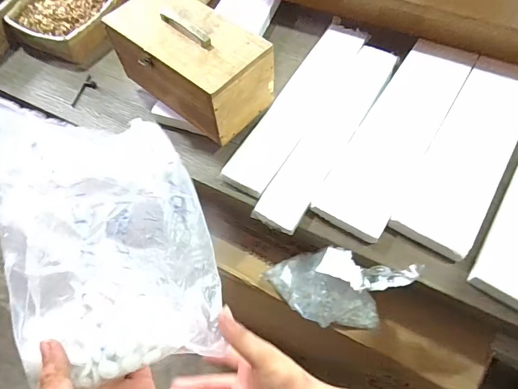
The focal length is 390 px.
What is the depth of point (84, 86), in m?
1.017
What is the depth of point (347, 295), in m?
0.729
